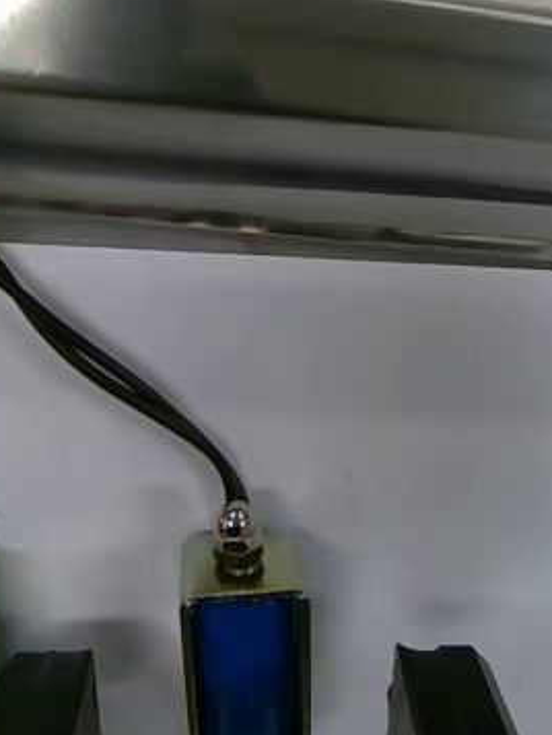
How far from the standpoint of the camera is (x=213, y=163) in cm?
8.3

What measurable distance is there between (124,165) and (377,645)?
78 mm

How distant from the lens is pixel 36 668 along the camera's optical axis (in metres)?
0.101

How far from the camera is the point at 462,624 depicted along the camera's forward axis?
0.403 ft

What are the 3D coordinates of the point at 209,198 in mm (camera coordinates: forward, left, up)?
(94, 8, 20)

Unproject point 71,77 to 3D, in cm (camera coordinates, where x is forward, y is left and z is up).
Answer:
(6.6, 1.7, 2.4)

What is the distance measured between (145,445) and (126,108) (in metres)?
0.051

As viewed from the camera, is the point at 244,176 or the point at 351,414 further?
the point at 351,414

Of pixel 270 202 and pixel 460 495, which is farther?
pixel 460 495

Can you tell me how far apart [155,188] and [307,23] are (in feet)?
0.097

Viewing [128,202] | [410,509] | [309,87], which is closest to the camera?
[309,87]

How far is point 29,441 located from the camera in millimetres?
104

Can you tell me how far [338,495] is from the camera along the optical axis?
114 mm

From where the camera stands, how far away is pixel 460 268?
0.108m

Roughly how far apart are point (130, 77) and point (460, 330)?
6.1 cm

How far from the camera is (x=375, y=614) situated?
12.0cm

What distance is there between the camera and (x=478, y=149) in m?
0.077
